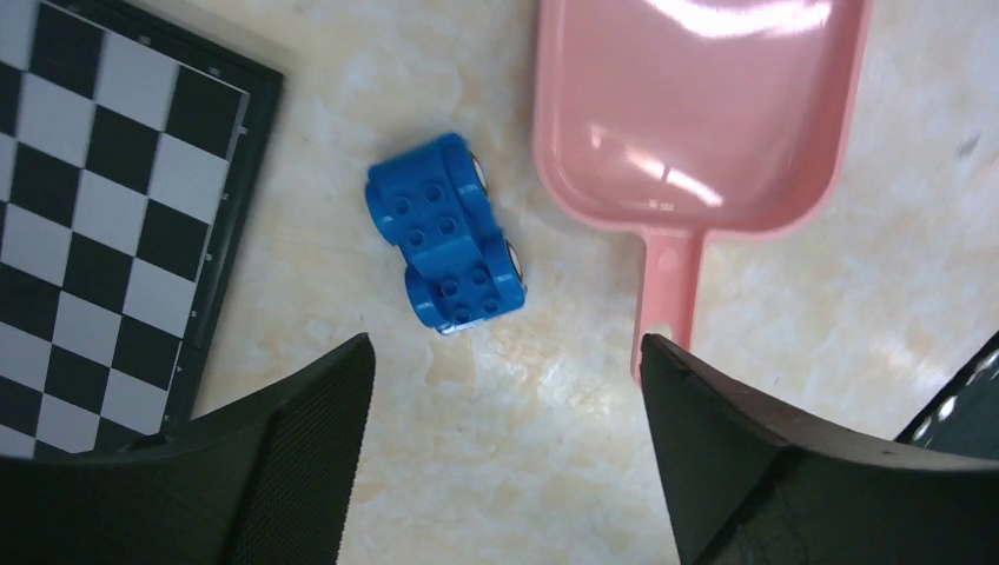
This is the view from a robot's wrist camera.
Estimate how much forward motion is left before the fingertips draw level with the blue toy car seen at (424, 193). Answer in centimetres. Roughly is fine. 10 cm.
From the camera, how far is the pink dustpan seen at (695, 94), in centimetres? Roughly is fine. 25 cm.
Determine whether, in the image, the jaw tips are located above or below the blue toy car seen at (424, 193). Below.
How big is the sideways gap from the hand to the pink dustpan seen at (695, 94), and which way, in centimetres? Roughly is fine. 9 cm right.
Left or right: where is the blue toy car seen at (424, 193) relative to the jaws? Left.
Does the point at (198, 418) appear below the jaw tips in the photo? Yes.
